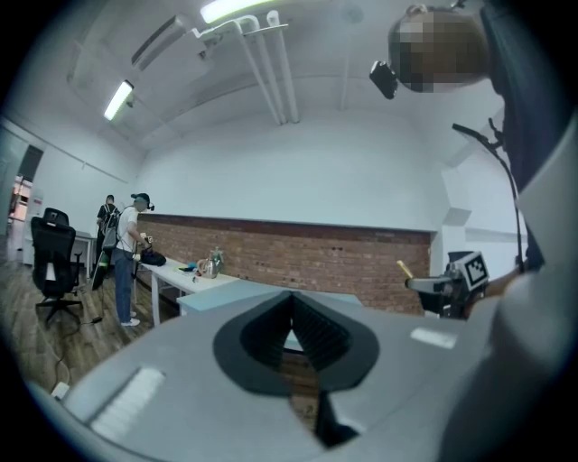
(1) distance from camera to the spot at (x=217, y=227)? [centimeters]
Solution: ~157.3 centimeters.
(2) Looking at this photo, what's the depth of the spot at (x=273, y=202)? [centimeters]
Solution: ~134.1 centimeters.
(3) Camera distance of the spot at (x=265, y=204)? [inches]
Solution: ~53.3 inches.
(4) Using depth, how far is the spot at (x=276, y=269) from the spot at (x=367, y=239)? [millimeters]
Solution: ~948 millimeters.
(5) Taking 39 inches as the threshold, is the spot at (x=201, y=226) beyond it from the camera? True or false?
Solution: True.
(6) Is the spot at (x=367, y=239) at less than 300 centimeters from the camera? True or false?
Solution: True.
